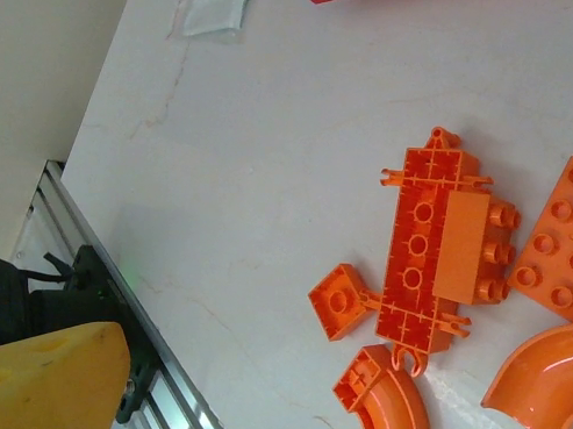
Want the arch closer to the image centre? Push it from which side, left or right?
Right

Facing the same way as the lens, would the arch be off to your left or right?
Right

